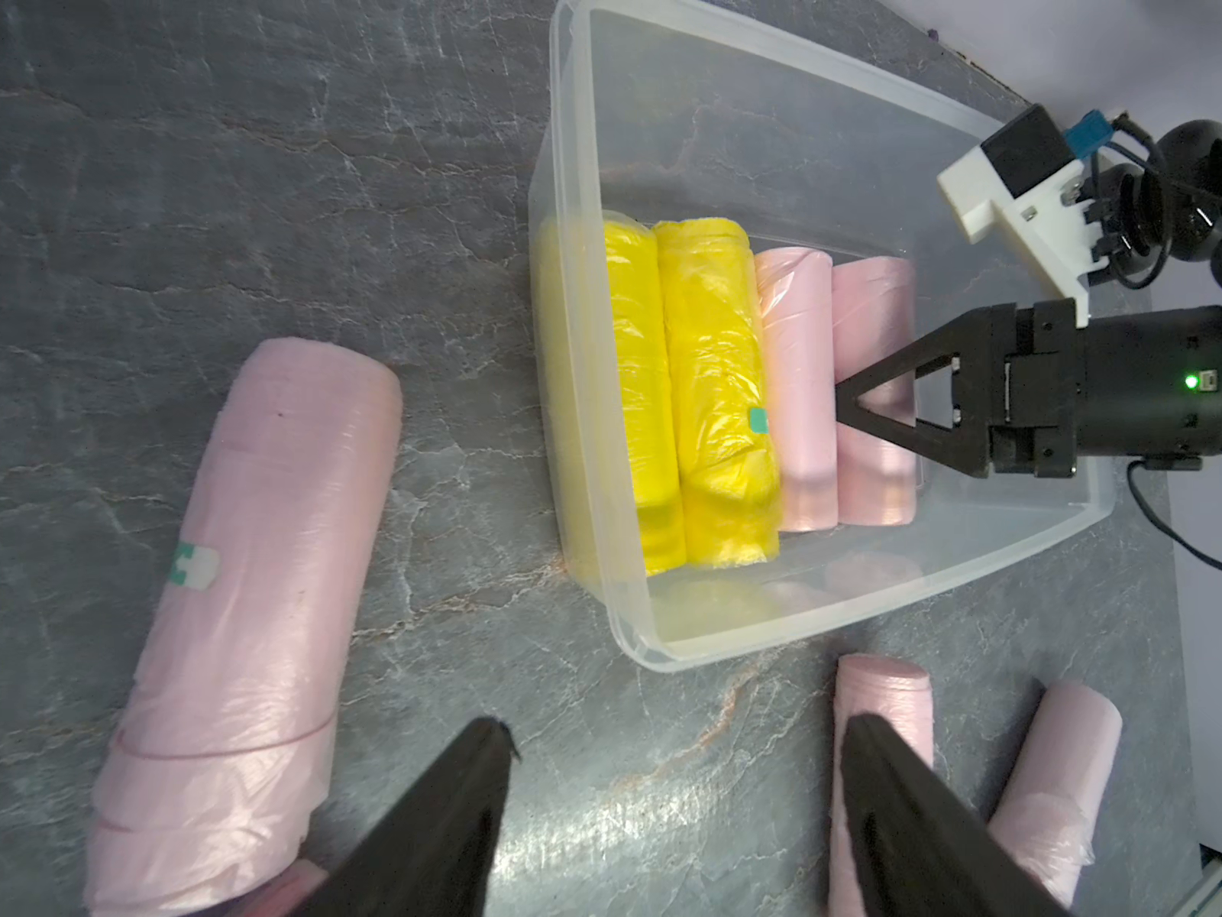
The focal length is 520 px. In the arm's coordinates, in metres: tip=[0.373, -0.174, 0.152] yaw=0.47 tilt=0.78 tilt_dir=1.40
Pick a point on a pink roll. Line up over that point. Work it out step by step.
Pink roll: pixel (215, 775)
Going straight down, the gripper lands at: (496, 625)
Error right in the picture ≈ -0.080 m
Error up in the picture ≈ -0.021 m
Picture right, in the arm's axes = (cos(yaw), sin(yaw)) = (cos(0.47), sin(0.47)) = (0.892, 0.453)
Picture up, in the arm's axes = (-sin(yaw), cos(yaw)) = (-0.453, 0.892)
Move = error right × picture right + error up × picture up = -0.080 × (0.892, 0.453) + (-0.021) × (-0.453, 0.892) = (-0.062, -0.055) m
Target = tip + move = (0.373, -0.174) + (-0.062, -0.055) = (0.311, -0.229) m
Length of the move = √((-0.062)² + (-0.055)²) = 0.083 m
Lined up before the move (within 0.02 m)? 0.083 ≥ 0.02, so no
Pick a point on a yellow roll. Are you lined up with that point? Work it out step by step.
Yellow roll: pixel (709, 291)
Going straight down, the gripper lands at: (496, 625)
Error right in the picture ≈ 0.071 m
Error up in the picture ≈ 0.130 m
Picture right, in the arm's axes = (cos(yaw), sin(yaw)) = (cos(0.47), sin(0.47)) = (0.892, 0.453)
Picture up, in the arm's axes = (-sin(yaw), cos(yaw)) = (-0.453, 0.892)
Move = error right × picture right + error up × picture up = 0.071 × (0.892, 0.453) + 0.130 × (-0.453, 0.892) = (0.004, 0.148) m
Target = tip + move = (0.373, -0.174) + (0.004, 0.148) = (0.377, -0.026) m
Length of the move = √(0.004² + 0.148²) = 0.148 m
Lined up (within 0.02 m)? 0.148 ≥ 0.02, so no
